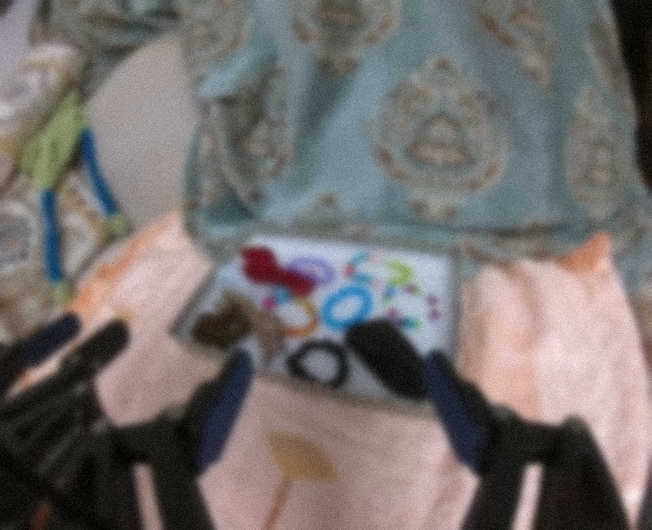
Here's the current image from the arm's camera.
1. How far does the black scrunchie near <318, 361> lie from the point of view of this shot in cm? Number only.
29
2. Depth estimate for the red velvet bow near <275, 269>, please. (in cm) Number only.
36
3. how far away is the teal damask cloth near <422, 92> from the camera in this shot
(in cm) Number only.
35
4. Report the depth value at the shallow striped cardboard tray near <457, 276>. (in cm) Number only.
33
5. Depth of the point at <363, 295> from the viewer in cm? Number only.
35
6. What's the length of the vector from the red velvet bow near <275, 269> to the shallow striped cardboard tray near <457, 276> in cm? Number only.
23
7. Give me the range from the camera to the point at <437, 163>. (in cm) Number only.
38
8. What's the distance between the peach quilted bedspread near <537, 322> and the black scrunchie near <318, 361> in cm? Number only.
27
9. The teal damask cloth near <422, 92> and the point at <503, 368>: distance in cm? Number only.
39
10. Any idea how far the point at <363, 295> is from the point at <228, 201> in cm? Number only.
31
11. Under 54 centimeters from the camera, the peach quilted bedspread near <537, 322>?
Yes
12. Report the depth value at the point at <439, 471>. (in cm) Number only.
18
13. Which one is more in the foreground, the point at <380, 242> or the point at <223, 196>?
point at <380, 242>
